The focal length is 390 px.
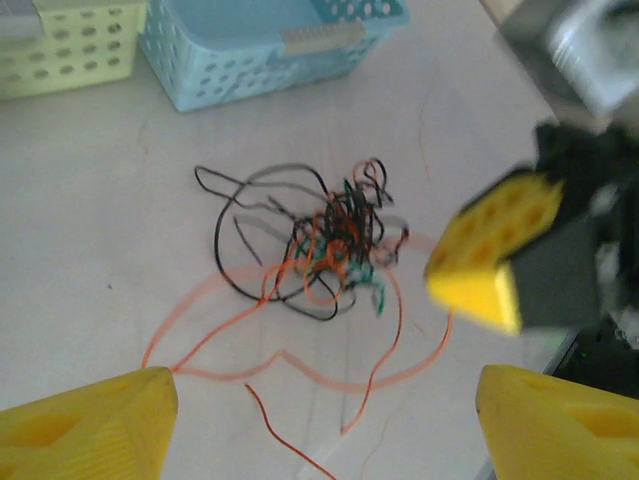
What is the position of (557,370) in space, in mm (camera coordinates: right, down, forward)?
(242, 133, 396)

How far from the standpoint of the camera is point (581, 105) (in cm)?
13.5

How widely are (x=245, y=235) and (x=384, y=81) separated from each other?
0.25 metres

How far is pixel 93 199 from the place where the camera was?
0.25 m

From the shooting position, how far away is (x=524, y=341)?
0.39 m

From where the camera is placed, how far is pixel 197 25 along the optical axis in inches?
12.92

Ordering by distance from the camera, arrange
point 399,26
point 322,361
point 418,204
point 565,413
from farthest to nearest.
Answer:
point 418,204 → point 399,26 → point 322,361 → point 565,413

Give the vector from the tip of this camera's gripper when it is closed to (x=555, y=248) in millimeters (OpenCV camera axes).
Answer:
(83, -32, 47)

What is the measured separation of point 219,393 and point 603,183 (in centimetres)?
23.1

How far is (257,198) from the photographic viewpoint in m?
0.31

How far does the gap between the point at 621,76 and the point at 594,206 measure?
4.3cm

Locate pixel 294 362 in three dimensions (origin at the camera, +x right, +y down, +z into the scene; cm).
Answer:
(-1.8, 8.7, 27.7)

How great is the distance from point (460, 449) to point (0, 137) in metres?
0.40

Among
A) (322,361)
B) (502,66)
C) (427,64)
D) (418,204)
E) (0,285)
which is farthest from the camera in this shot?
(502,66)

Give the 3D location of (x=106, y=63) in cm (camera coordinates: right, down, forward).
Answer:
(-14.2, -11.6, 25.7)

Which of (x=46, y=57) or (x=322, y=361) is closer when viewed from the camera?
(x=46, y=57)

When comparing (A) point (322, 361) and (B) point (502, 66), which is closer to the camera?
(A) point (322, 361)

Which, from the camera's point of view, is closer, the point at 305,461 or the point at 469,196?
the point at 305,461

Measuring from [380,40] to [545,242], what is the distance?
0.27m

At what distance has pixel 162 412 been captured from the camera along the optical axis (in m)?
0.09

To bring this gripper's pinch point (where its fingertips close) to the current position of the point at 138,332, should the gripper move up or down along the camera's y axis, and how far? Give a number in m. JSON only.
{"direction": "down", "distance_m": 0.022}

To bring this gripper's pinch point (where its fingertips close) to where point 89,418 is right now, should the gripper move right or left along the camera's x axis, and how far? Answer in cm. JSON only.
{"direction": "left", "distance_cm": 4.2}

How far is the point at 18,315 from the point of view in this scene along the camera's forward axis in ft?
0.71

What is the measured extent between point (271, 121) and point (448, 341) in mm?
247

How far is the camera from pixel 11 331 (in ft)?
0.69

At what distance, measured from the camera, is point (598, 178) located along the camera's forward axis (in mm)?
145

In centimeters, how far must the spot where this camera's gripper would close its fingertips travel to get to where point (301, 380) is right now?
19.3
